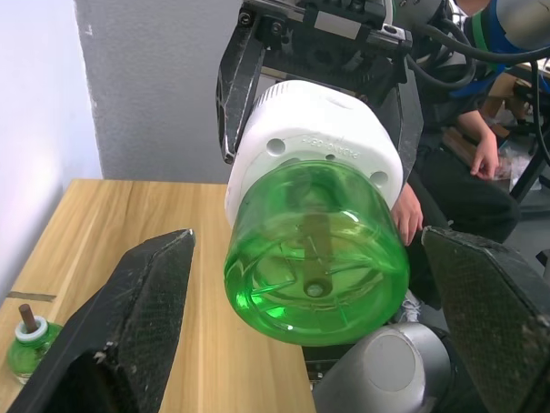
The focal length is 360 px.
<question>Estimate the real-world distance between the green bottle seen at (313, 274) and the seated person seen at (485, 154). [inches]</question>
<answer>I'd say 45.0 inches.</answer>
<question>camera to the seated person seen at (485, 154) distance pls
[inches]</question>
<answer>Its depth is about 41.0 inches.</answer>
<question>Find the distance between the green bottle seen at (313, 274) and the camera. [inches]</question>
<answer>3.6 inches, roughly.</answer>
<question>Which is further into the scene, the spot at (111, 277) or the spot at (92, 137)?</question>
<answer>The spot at (92, 137) sits farther back.</answer>
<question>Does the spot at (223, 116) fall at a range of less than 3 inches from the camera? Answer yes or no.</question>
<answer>No</answer>
